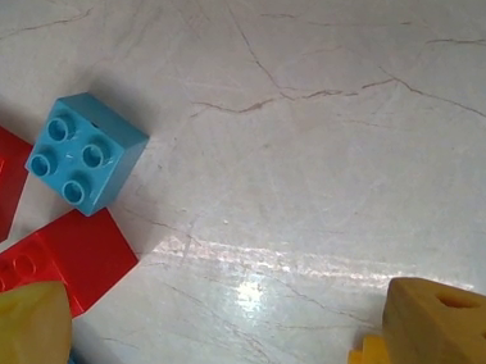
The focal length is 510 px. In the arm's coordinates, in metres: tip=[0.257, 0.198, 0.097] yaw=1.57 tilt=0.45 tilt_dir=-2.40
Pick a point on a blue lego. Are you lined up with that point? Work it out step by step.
Blue lego: pixel (85, 149)
Going straight down, the gripper lands at: (301, 189)
Gap right in the picture ≈ -0.070 m
Gap up in the picture ≈ 0.015 m
Picture right, in the arm's axes = (cos(yaw), sin(yaw)) = (cos(1.57), sin(1.57)) = (0.001, 1.000)
Picture up, in the arm's axes = (-sin(yaw), cos(yaw)) = (-1.000, 0.001)
Move = gap right × picture right + gap up × picture up = -0.070 × (0.001, 1.000) + 0.015 × (-1.000, 0.001) = (-0.015, -0.070) m
Target = tip + move = (0.257, 0.198) + (-0.015, -0.070) = (0.242, 0.128) m
Distance to move = √((-0.015)² + (-0.070)²) = 0.072 m
Lined up (within 0.02 m)? 0.072 ≥ 0.02, so no
